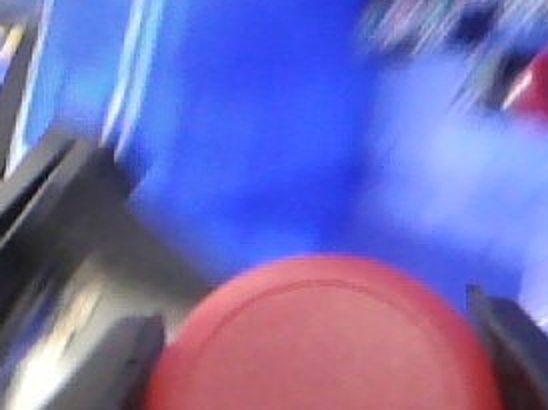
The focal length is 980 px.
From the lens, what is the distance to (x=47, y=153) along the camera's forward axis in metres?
0.211

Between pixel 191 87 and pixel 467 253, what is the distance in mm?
202

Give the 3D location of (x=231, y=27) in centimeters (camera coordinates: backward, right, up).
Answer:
(-59.3, -2.6, 10.9)

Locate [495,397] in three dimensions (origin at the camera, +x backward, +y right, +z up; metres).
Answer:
(-0.097, 0.022, -0.019)

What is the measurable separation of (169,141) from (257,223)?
0.076 m

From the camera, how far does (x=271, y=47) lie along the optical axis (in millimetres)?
605

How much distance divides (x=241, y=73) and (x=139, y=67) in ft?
0.213

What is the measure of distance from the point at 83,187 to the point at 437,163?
337 mm

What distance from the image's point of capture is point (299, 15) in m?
0.608

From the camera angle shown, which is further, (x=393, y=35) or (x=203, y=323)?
(x=393, y=35)

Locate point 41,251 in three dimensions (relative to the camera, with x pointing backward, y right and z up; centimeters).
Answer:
(-21.2, -4.9, -0.9)

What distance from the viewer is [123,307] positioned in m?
0.214

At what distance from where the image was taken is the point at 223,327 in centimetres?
10.1

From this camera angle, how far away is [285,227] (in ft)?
2.014

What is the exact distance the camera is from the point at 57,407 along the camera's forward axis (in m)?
0.094

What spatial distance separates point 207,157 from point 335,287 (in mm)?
496

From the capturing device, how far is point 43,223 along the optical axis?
211mm

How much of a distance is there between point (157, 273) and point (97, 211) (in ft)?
0.063

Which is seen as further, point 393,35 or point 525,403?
point 393,35

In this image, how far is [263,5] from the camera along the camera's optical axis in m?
0.599
